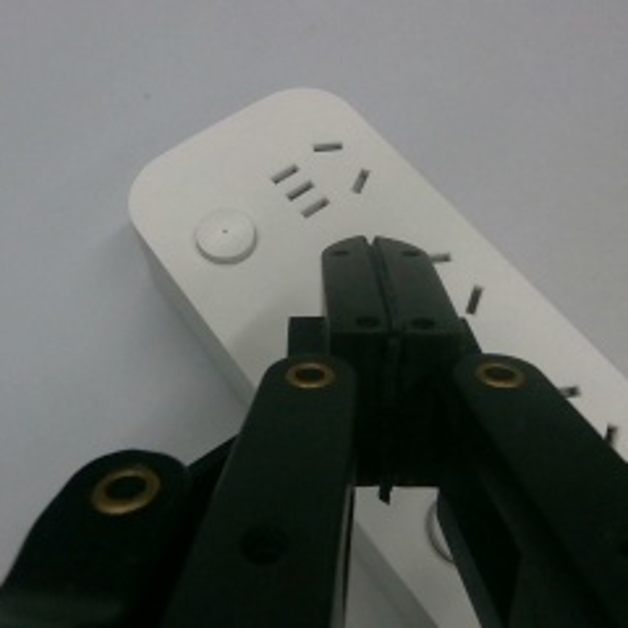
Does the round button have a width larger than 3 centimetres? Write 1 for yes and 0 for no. 0
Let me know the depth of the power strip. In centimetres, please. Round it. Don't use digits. fifteen centimetres
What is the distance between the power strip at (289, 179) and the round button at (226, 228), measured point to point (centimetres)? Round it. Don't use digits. two centimetres
